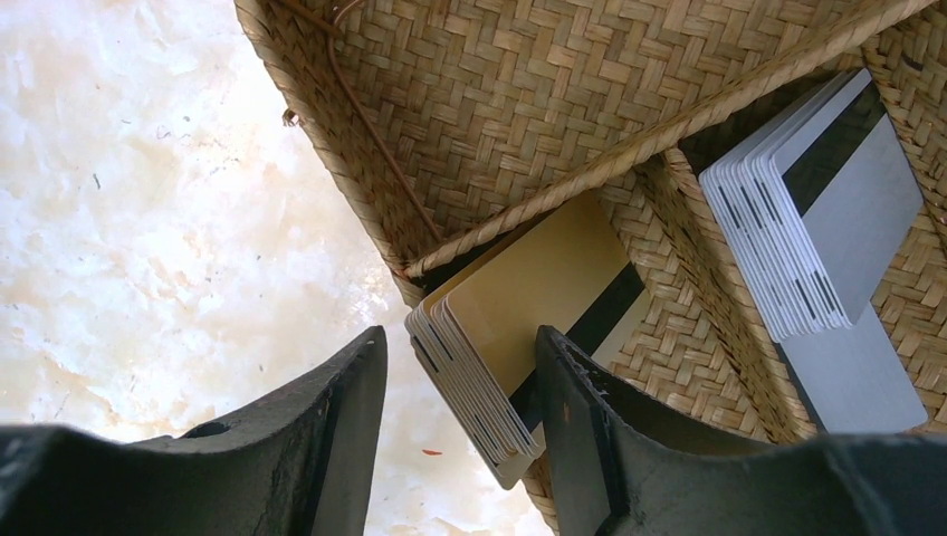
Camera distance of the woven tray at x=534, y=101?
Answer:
185 mm
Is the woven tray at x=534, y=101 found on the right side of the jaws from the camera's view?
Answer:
Yes
